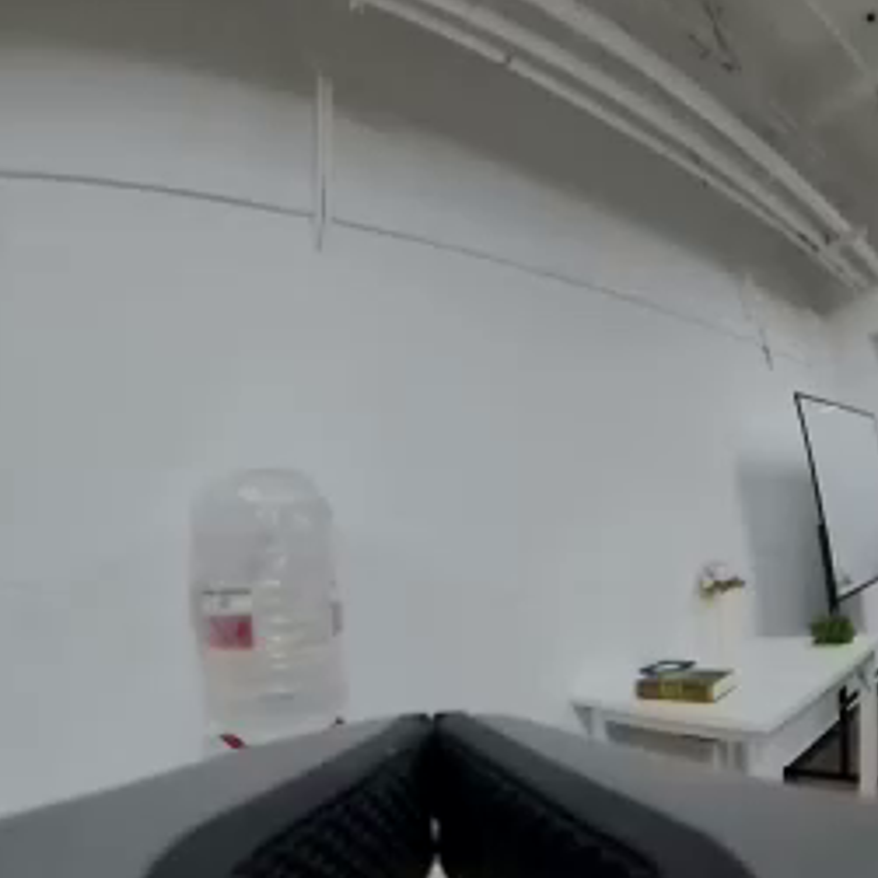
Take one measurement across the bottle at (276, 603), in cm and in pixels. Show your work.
Actual size ≈ 25.7 cm
Endpoints: (193, 612), (339, 598)
Size in pixels = √((339 - 193)² + (612 - 598)²) = 147 px
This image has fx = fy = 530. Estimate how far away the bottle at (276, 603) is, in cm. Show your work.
Distance = focal length · actual size / size in pixels = 530 · 25.7 / 147 = 92.7 cm
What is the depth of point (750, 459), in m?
2.143
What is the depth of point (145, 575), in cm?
96.9
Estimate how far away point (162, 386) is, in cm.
107.0
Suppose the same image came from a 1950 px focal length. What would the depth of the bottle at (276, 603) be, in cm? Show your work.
Distance = focal length · actual size / size in pixels = 1950 · 25.7 / 147 = 340.9 cm
